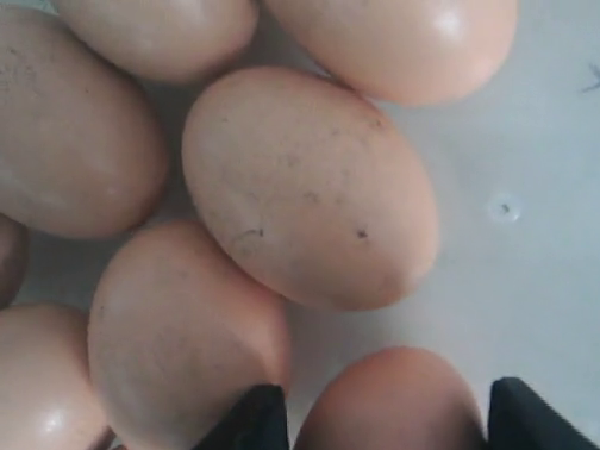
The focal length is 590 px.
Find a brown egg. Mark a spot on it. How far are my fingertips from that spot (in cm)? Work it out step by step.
Where the fingertips would meet: at (386, 427), depth ≈ 12.0 cm
Brown egg: at (307, 185), depth ≈ 10.4 cm
Forward = object depth - fingertip depth = 10.4 - 12.0 = -1.6 cm
Right of the fingertips ≈ -1.4 cm
Down from the fingertips ≈ -4.7 cm
Straight-line distance = √(forward² + right² + down²) = √((-1.6)² + (-1.4)² + (-4.7)²) = 5.2 cm
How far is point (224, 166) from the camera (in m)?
0.108
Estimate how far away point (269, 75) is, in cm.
11.1
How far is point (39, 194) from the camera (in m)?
0.121
